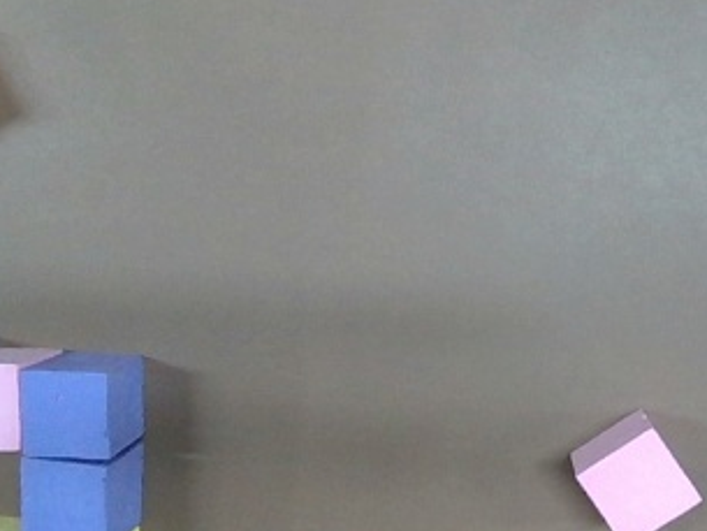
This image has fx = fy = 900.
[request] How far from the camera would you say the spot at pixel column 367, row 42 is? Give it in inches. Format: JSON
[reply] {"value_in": 24.6}
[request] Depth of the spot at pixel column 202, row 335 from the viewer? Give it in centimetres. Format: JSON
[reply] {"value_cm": 66.1}
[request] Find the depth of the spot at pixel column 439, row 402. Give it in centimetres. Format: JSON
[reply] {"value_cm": 63.3}
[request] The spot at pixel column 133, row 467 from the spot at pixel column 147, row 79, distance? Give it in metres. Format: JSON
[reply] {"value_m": 0.271}
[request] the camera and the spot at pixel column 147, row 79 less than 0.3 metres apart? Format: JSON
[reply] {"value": false}
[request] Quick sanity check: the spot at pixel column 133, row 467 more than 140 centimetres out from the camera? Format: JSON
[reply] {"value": false}
